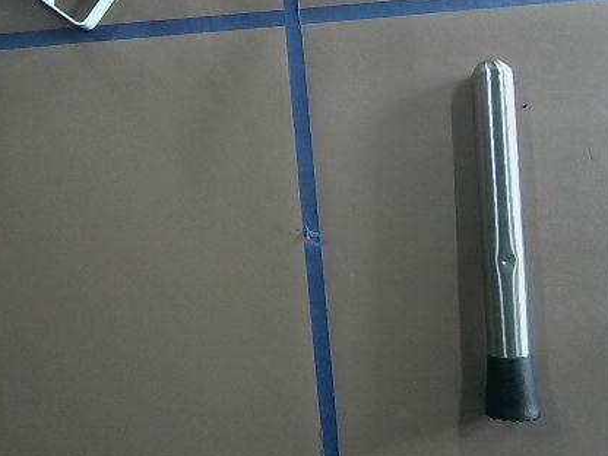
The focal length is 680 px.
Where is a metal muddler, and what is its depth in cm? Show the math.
Pixel: (509, 382)
Endpoints: (500, 60), (513, 419)
Span in the image = √((513 - 500)² + (419 - 60)²) = 359 px
Physical span ≈ 20.6 cm
Depth = focal length × physical span / span in the image = 680 × 20.6 / 359 = 39.0 cm
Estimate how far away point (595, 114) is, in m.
0.42
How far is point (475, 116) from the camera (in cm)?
40.9
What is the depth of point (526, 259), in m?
0.41
